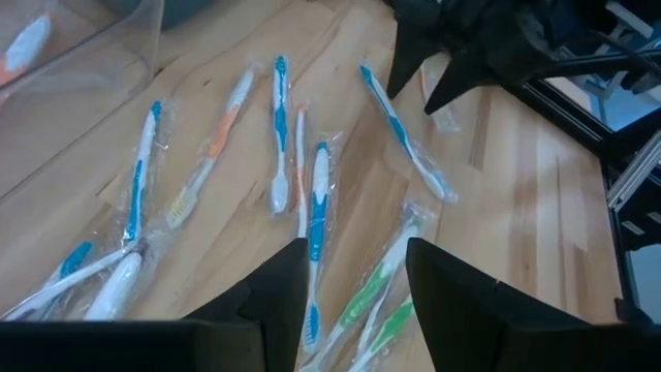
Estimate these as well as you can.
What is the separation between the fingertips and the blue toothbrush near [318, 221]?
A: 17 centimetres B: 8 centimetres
A
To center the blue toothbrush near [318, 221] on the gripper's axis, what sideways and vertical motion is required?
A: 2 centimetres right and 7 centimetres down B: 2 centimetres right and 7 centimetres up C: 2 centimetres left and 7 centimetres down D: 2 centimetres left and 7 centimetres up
C
